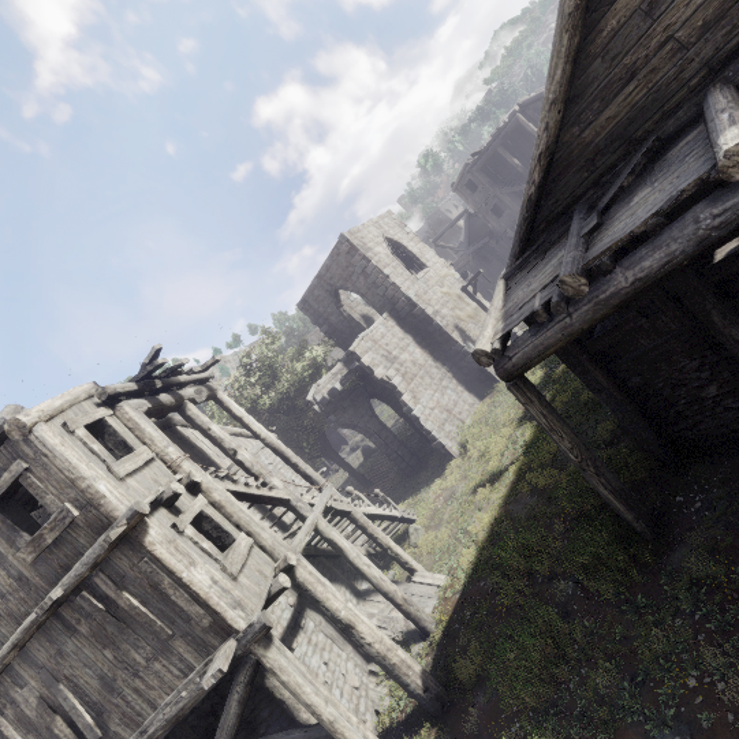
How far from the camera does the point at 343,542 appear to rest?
11.9m

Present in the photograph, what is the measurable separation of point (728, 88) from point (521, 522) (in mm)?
10418

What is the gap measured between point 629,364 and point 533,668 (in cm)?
607

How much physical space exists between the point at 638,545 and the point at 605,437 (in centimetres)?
457

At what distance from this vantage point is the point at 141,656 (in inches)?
300

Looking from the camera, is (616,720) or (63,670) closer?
(616,720)

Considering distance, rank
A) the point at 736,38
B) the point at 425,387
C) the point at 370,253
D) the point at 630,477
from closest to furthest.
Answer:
1. the point at 736,38
2. the point at 630,477
3. the point at 425,387
4. the point at 370,253

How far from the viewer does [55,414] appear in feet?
27.0

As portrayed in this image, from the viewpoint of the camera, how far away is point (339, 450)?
41317 mm

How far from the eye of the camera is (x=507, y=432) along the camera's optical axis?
1798 cm

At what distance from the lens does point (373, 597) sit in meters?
14.3

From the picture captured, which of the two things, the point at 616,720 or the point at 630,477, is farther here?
the point at 630,477

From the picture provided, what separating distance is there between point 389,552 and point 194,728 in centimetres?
668

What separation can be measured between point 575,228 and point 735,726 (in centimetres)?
691

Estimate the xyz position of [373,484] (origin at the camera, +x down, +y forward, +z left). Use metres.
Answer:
(6.88, 26.38, -0.24)

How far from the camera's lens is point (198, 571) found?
299 inches

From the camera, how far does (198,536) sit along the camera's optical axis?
835cm

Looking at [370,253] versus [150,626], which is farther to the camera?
[370,253]

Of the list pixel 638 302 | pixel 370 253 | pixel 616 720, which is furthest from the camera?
pixel 370 253

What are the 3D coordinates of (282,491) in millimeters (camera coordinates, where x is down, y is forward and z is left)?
(3317, 11947, 2394)

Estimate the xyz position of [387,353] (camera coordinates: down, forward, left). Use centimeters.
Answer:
(-82, 2146, -87)

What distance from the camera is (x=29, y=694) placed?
7817 mm

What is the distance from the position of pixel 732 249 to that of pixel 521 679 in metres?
7.86
